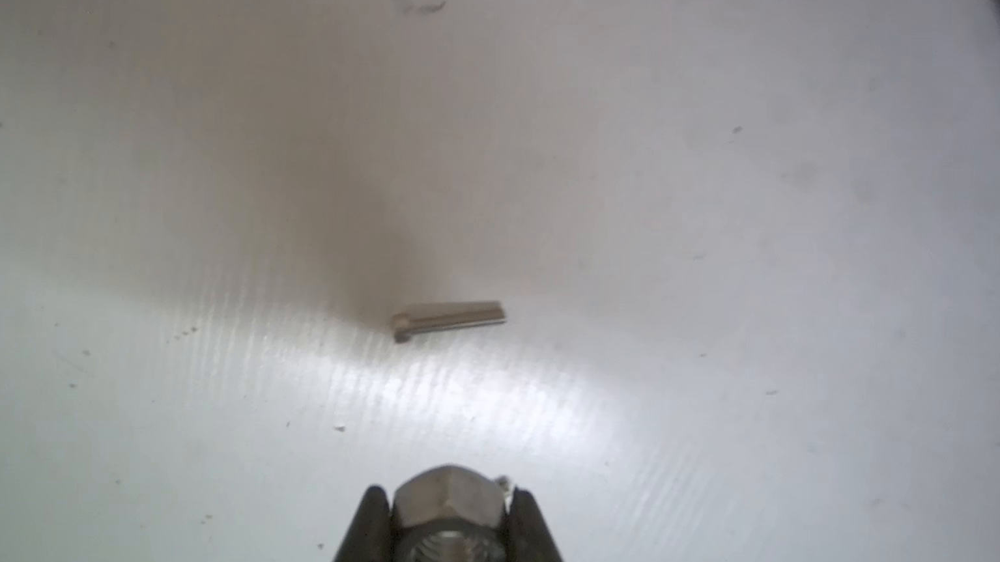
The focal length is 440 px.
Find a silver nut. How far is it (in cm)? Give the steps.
Position in the image: (450, 504)
Opposite edges: (397, 533), (500, 533)
Size in the image = 500 − 397 = 103 px
Real size ≈ 1.9 cm
Depth = focal length × real size / size in the image = 440 × 1.9 / 103 = 8.1 cm
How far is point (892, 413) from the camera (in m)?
0.160
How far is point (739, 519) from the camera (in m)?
0.165
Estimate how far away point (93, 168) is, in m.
0.118
